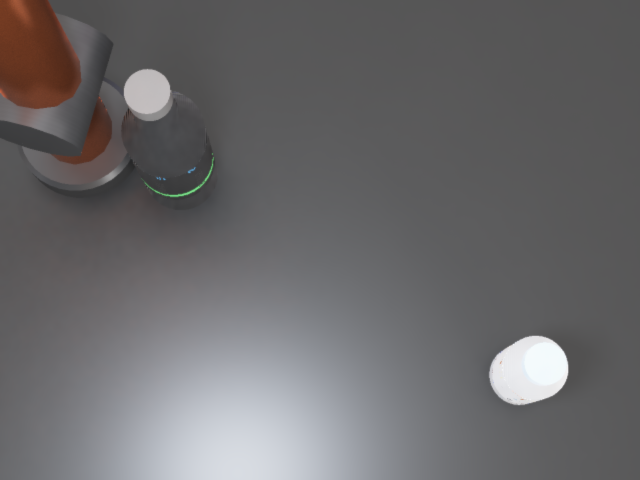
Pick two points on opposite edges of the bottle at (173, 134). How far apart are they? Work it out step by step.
True span ≈ 5.8 cm
Opposite edges: (130, 157), (203, 120)
Span in pixels = √((203 − 130)² + (157 − 120)²) = 82 px
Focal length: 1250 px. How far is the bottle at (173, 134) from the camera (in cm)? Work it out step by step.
Depth = focal length × true span ÷ span in pixels = 1250 × 5.8 ÷ 82 = 88.4 cm
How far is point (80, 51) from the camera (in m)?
0.863
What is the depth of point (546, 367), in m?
0.897
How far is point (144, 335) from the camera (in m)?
1.012
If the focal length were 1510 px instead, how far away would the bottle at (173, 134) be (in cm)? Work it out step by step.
Depth = focal length × true span ÷ span in pixels = 1510 × 5.8 ÷ 82 = 106.8 cm
